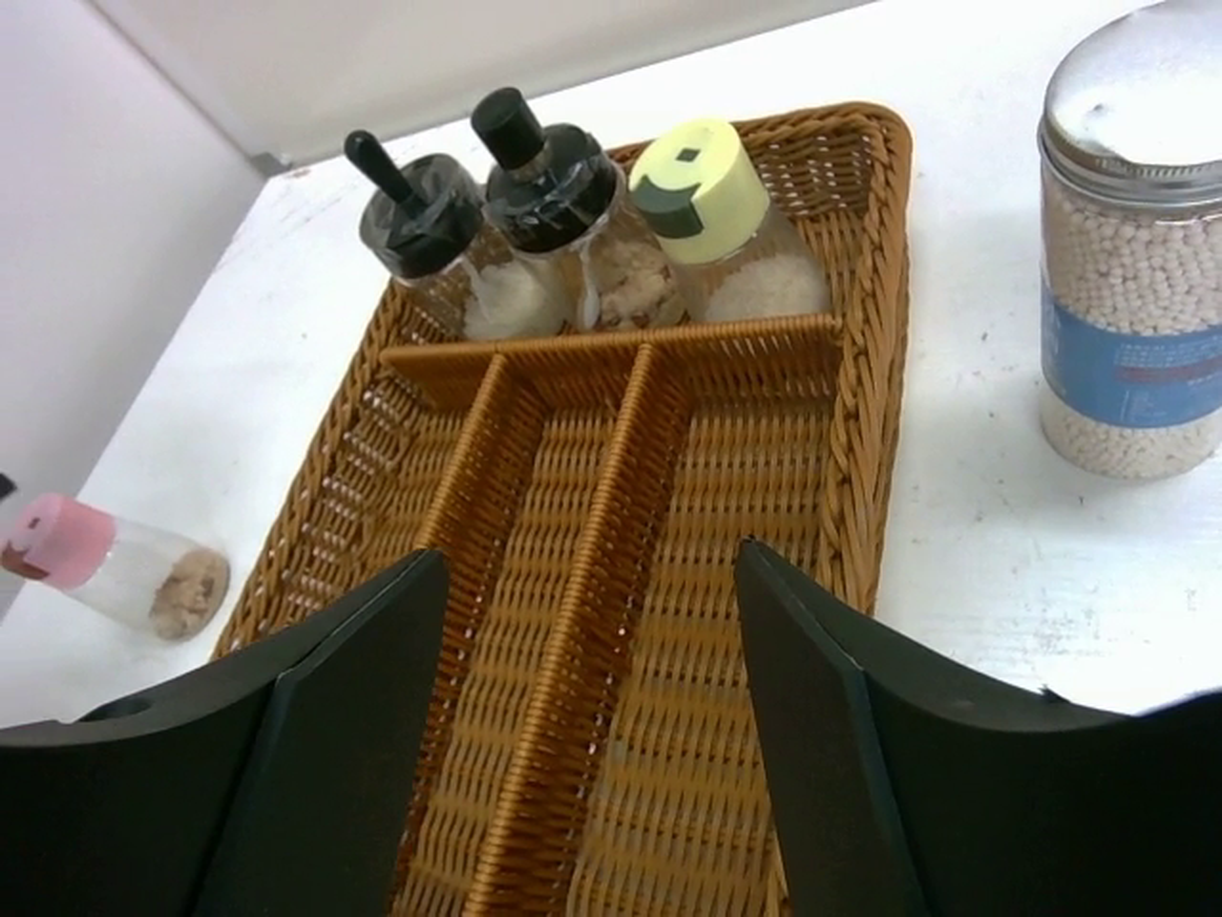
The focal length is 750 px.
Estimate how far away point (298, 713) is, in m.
0.08
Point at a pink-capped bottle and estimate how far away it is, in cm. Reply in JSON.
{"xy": [155, 581], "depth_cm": 44.5}
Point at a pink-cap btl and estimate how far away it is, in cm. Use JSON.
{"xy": [62, 539], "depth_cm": 40.3}
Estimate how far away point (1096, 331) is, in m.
0.21
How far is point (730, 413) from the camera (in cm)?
35.8
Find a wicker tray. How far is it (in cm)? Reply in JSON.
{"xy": [697, 453], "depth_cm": 35.7}
